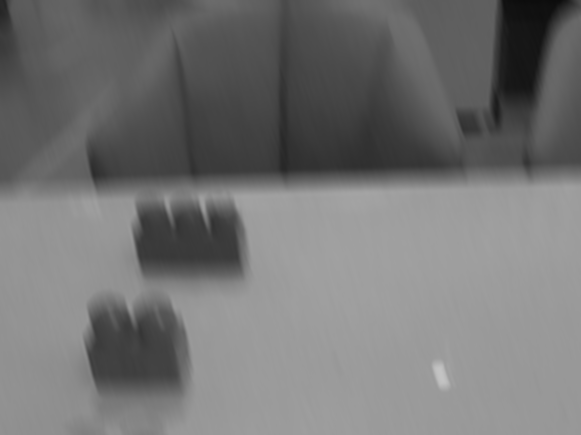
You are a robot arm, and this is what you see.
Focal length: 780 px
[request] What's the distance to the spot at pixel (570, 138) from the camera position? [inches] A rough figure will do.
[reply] 37 in
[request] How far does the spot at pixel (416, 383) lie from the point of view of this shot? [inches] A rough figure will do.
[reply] 21 in
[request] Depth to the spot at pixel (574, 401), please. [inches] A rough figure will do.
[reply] 20 in
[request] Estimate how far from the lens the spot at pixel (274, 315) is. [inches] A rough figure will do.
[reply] 25 in
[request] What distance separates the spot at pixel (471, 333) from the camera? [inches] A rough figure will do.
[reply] 23 in
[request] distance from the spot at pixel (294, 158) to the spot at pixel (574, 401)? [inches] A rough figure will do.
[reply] 24 in
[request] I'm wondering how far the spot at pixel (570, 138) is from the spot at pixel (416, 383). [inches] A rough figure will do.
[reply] 20 in
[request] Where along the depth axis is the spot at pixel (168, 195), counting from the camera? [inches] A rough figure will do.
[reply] 35 in
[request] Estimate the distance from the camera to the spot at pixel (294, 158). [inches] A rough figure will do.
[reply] 42 in
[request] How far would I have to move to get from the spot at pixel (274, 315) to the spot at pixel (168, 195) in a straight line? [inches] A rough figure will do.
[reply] 12 in
